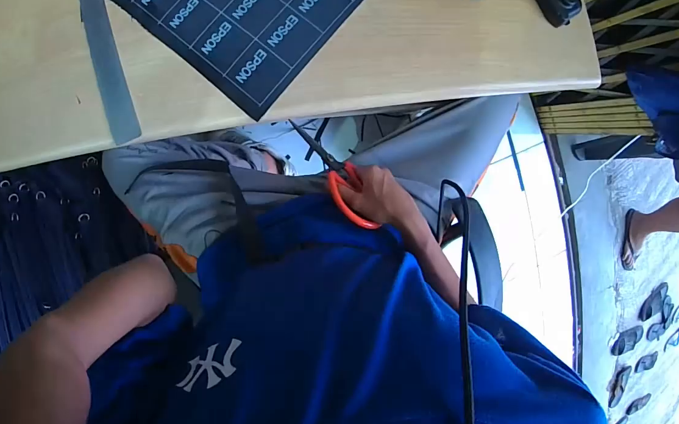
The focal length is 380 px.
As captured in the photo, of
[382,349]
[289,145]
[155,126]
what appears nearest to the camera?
[382,349]

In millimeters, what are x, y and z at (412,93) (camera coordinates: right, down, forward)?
(63, -97, 299)

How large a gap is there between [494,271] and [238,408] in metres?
0.454

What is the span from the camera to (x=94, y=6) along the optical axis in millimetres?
254

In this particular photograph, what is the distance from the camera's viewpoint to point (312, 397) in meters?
0.191

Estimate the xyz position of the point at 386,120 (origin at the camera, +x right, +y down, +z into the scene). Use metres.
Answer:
(0.137, -0.255, 1.031)

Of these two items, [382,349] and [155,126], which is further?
[155,126]

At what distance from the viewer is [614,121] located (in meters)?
0.758

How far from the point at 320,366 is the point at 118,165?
0.558 metres

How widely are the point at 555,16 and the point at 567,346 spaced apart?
1435 mm

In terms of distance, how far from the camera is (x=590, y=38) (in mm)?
300

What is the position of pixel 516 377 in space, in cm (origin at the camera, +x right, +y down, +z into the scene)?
(12.3, 11.3, 21.7)

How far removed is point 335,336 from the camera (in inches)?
9.28

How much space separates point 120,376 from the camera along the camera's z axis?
0.204 m

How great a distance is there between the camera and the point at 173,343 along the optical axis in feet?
0.830

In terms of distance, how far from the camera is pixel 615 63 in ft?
2.143

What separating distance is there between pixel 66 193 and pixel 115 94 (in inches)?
22.85

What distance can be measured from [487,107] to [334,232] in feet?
1.041

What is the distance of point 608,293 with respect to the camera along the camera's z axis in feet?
4.098

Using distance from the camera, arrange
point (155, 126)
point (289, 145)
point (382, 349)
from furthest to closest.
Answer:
point (289, 145), point (155, 126), point (382, 349)

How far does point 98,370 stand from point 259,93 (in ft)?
0.806
